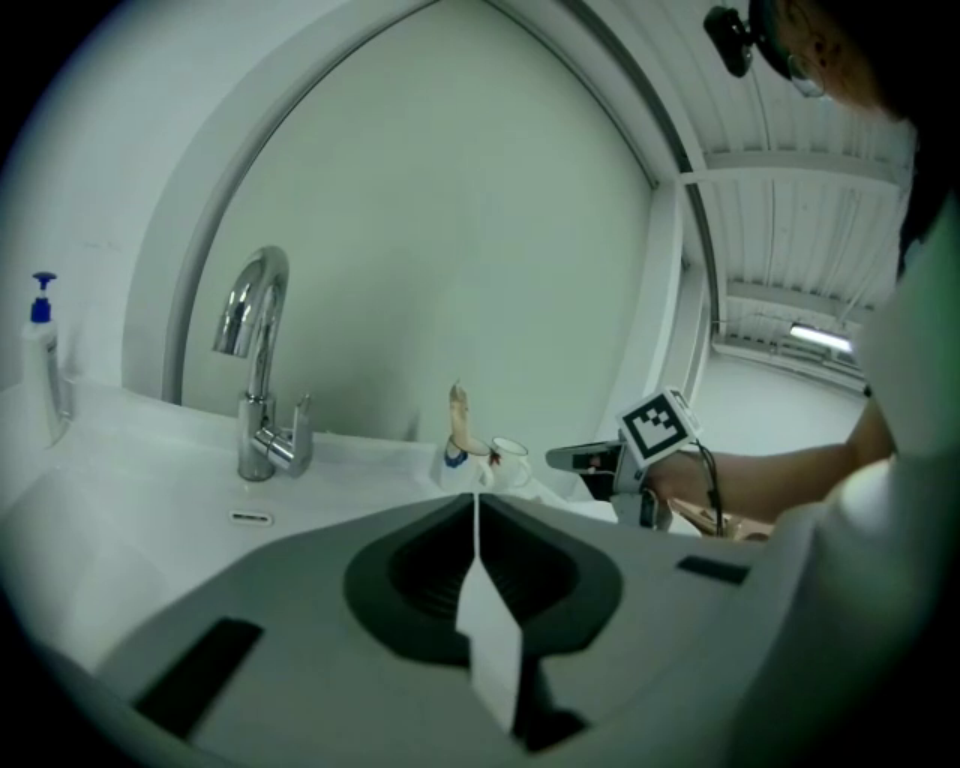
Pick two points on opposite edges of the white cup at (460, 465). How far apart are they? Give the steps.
Physical size ≈ 7.8 cm
Opposite edges: (441, 465), (488, 465)
Size in the image = 488 - 441 = 47 px
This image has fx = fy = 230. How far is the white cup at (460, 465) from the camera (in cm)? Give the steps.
Depth = focal length × physical size / size in the image = 230 × 7.8 / 47 = 38.2 cm
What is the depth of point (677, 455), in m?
0.196
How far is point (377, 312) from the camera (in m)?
0.431
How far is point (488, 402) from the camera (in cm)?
65.2
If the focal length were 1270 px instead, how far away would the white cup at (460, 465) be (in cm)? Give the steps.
Depth = focal length × physical size / size in the image = 1270 × 7.8 / 47 = 210.8 cm
